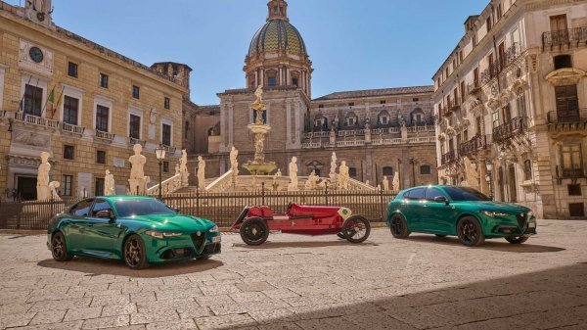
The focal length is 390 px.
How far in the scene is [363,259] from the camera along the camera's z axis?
6.91 meters

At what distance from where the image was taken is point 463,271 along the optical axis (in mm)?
5703

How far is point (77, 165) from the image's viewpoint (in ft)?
87.0

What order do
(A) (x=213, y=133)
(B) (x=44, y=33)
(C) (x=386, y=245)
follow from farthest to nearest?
(A) (x=213, y=133) > (B) (x=44, y=33) > (C) (x=386, y=245)

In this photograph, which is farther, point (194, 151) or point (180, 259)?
point (194, 151)

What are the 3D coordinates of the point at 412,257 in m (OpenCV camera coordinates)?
(2.19, 1.69, 7.17)

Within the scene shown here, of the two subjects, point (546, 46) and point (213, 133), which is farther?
point (213, 133)

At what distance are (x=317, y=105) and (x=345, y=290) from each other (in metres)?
56.8

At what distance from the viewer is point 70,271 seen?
628cm

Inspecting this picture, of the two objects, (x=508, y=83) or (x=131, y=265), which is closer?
(x=131, y=265)

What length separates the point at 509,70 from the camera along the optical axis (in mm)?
23422

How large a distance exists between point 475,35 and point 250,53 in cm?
4082

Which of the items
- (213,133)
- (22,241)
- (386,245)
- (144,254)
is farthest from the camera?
(213,133)

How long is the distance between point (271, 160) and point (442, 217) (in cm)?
4340

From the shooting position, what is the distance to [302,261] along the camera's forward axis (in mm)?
6805

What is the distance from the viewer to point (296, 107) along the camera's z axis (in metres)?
52.7

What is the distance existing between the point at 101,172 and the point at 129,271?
24.9 m

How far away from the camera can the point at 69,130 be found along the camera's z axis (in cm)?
2608

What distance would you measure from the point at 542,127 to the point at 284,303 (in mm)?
21554

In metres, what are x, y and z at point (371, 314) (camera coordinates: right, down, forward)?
(0.74, 1.43, 3.71)

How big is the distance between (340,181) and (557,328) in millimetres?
22163

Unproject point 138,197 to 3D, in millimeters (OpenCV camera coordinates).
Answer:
(-3084, 642, 7738)

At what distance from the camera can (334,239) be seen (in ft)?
35.2
